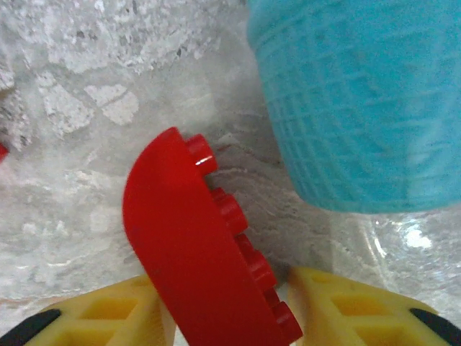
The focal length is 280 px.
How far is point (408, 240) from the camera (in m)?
0.087
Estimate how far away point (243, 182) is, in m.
0.088
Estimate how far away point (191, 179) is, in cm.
6.5
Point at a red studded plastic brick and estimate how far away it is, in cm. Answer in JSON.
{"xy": [213, 281], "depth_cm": 6.6}
